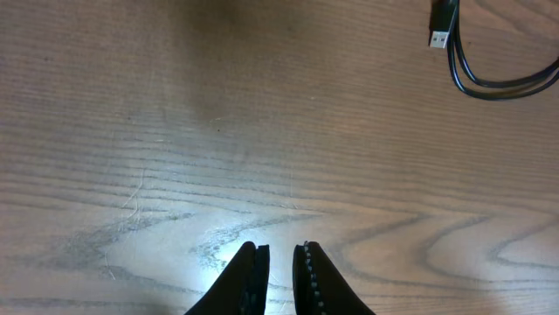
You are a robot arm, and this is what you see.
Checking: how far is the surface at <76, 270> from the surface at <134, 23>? 184mm.
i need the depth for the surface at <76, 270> 210mm.
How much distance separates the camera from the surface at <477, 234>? 299mm.
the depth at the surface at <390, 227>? 270mm.
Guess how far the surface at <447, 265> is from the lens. 297mm.
